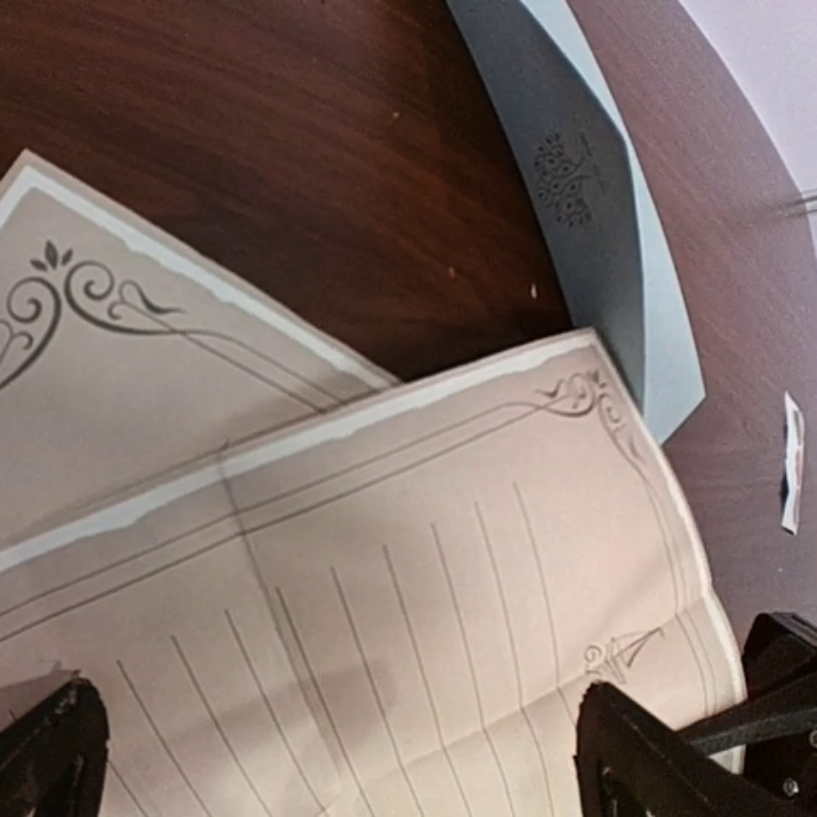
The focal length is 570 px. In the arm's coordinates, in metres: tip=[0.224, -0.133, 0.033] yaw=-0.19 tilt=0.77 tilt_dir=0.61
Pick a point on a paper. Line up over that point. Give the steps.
Paper: pixel (84, 356)
Spot straight below the gripper: (280, 685)
Offset right in the image ≈ -0.040 m
Offset up in the image ≈ 0.066 m
Image right, in the arm's axes = (cos(yaw), sin(yaw)) = (cos(-0.19), sin(-0.19)) = (0.982, -0.189)
Image up, in the arm's axes = (-sin(yaw), cos(yaw)) = (0.189, 0.982)
Move = offset right × image right + offset up × image up = -0.040 × (0.982, -0.189) + 0.066 × (0.189, 0.982) = (-0.027, 0.072) m
Target = tip + move = (0.224, -0.133) + (-0.027, 0.072) = (0.197, -0.061) m
Distance to move = √((-0.027)² + 0.072²) = 0.077 m
Already lined up (within 0.02 m)? 0.077 ≥ 0.02, so no
